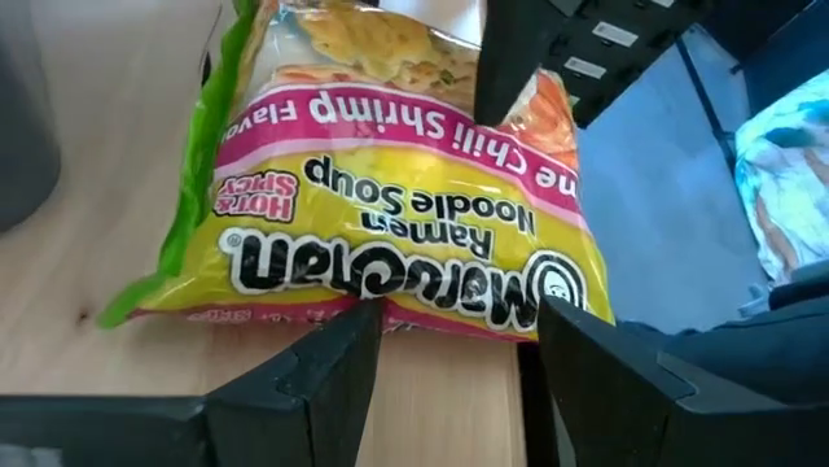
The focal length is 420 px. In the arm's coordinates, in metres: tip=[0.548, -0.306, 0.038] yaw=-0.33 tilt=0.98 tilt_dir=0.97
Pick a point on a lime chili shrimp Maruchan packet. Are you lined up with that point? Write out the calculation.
Lime chili shrimp Maruchan packet: pixel (390, 221)
Spot straight below the gripper: (452, 314)
Error right in the image: about -0.021 m
Error up in the image: about 0.020 m
Image right, in the arm's axes = (cos(yaw), sin(yaw)) = (cos(-0.33), sin(-0.33)) = (0.946, -0.324)
Image up, in the arm's axes = (-sin(yaw), cos(yaw)) = (0.324, 0.946)
Move = error right * image right + error up * image up = -0.021 * (0.946, -0.324) + 0.020 * (0.324, 0.946) = (-0.013, 0.026) m
Target = tip + move = (0.548, -0.306) + (-0.013, 0.026) = (0.535, -0.280) m
Length of the move = sqrt((-0.013)^2 + 0.026^2) = 0.029 m
Lined up (within 0.02 m)? 0.029 >= 0.02, so no
